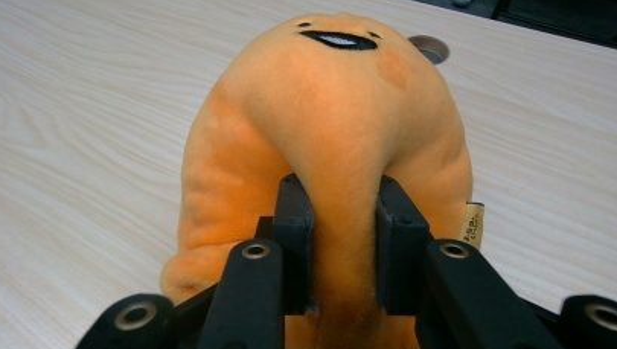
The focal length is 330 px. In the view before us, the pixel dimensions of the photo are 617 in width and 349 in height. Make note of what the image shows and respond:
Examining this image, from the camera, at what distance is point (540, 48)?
0.34 metres

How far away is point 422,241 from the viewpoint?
0.07 metres

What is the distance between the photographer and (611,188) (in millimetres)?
245

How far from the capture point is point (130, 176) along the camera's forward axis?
0.27 meters

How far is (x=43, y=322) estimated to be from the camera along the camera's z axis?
21.1 centimetres

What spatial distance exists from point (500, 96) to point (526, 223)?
127 millimetres

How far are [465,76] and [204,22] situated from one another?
0.29 m

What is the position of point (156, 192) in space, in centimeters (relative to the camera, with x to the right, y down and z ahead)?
(-12.0, 1.4, 26.1)

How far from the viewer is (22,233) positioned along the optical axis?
247mm

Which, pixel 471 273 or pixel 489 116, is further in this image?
pixel 489 116

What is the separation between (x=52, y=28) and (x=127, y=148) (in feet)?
0.80

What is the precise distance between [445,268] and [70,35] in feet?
1.58

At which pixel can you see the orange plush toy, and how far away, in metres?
(328, 124), 0.081 metres

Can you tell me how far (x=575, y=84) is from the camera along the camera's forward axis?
30.5cm

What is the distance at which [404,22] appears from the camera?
1.218 feet

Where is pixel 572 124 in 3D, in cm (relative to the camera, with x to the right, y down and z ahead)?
(22.4, -4.3, 28.0)

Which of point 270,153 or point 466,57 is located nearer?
point 270,153
